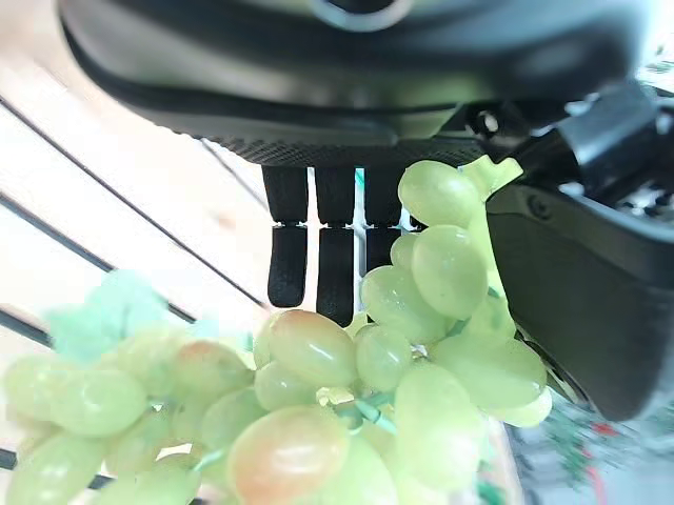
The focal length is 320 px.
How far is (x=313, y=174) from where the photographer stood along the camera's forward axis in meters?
0.13

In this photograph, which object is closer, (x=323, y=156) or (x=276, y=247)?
(x=323, y=156)

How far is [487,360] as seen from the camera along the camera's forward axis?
78 millimetres

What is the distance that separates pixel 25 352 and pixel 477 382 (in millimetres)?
280

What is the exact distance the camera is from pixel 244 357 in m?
0.11

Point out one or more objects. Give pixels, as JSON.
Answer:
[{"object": "grapes", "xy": [317, 400]}]

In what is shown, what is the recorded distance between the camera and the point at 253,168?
32.4 cm

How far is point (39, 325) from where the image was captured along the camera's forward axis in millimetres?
220

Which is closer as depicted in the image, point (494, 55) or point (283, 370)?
point (494, 55)

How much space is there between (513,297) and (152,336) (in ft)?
0.36

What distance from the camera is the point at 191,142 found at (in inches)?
12.09

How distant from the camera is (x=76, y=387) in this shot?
0.09 meters

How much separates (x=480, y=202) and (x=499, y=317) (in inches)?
1.28

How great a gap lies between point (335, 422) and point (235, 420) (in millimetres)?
27

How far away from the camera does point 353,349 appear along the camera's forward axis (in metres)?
0.09

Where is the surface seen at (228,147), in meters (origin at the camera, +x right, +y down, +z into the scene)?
(-0.029, -0.027, 0.073)

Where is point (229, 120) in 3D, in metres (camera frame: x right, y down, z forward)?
(-0.022, -0.026, 0.057)
